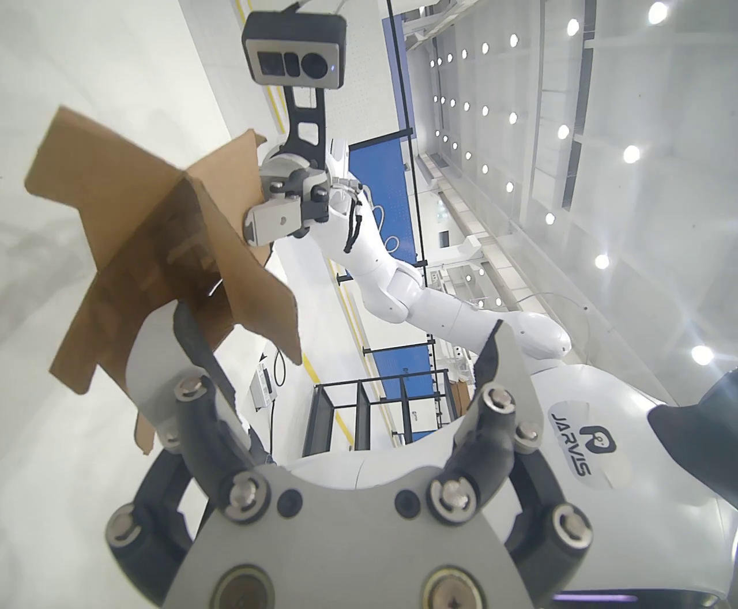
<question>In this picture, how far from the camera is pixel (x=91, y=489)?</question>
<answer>~0.22 metres</answer>
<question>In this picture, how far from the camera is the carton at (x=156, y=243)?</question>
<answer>~0.12 metres</answer>
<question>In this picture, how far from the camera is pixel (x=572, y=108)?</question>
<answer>~3.37 metres</answer>
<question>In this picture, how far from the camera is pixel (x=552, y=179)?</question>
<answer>~4.06 metres</answer>
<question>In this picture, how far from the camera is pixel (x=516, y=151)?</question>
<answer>~4.63 metres</answer>
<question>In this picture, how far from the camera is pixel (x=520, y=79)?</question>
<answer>~4.04 metres</answer>
